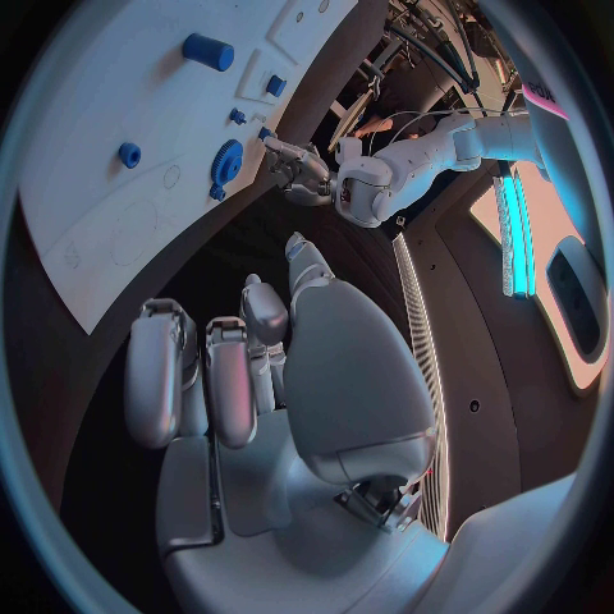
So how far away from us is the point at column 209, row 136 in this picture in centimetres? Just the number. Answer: 14.5
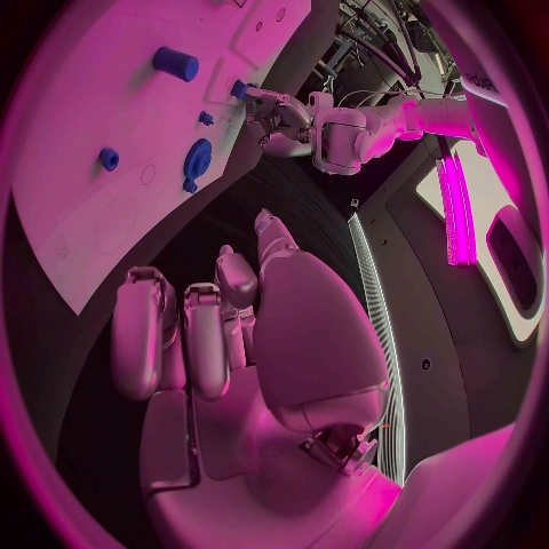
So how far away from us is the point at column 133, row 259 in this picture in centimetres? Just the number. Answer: 19.6
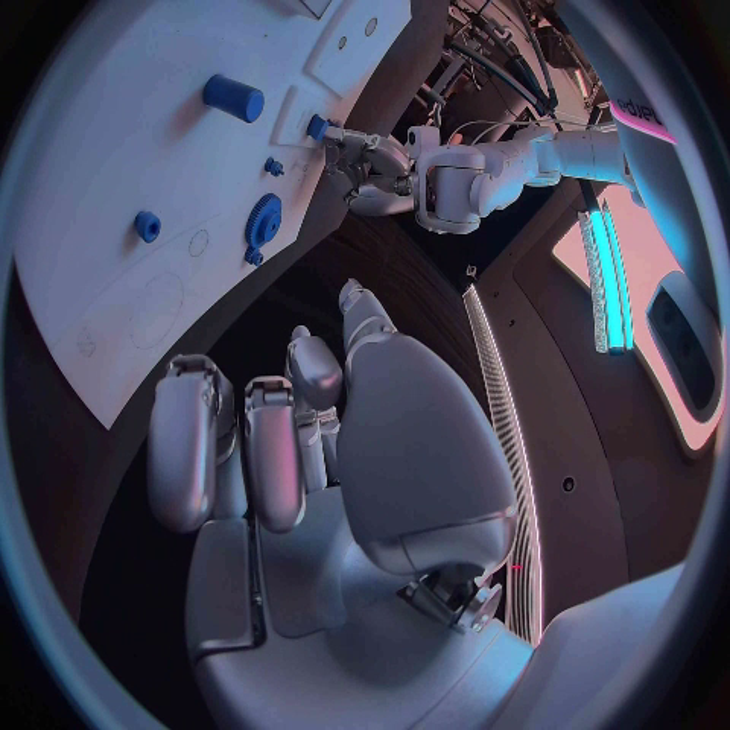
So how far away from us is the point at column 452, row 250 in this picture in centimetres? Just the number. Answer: 239.6
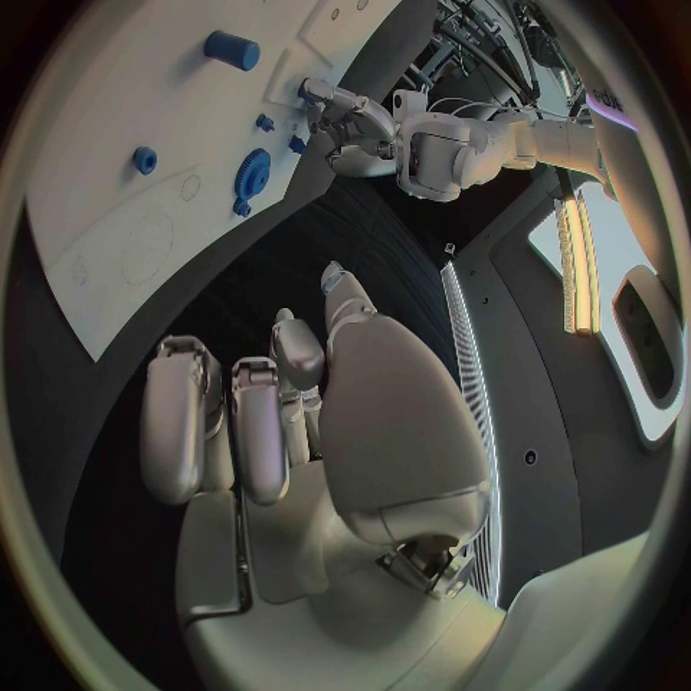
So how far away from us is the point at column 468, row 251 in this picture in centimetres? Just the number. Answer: 231.3
